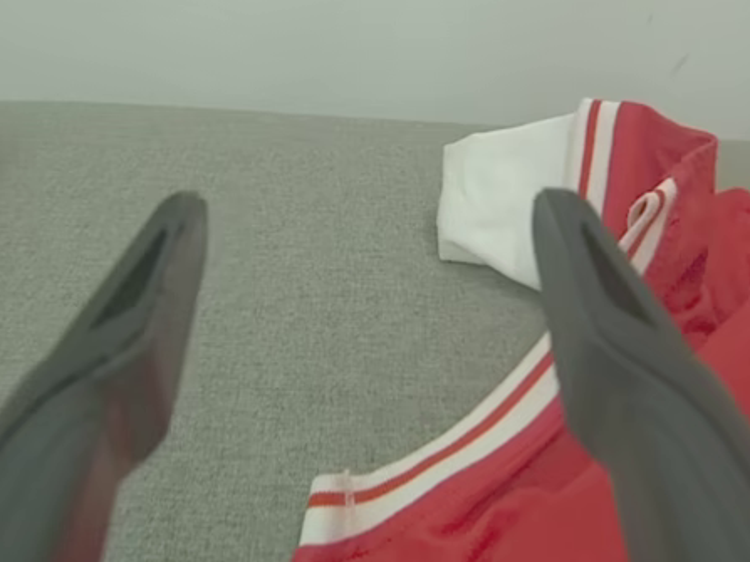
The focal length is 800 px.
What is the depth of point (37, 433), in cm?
7.1
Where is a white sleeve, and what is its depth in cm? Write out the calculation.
Location: (504, 165)
Endpoints: (499, 271), (512, 127)
Size in pixels = sqrt((512 - 499)^2 + (271 - 127)^2) = 145 px
Real size: about 5.7 cm
Distance = focal length * real size / size in pixels = 800 * 5.7 / 145 = 31.4 cm
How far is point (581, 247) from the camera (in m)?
0.092
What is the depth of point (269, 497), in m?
0.234
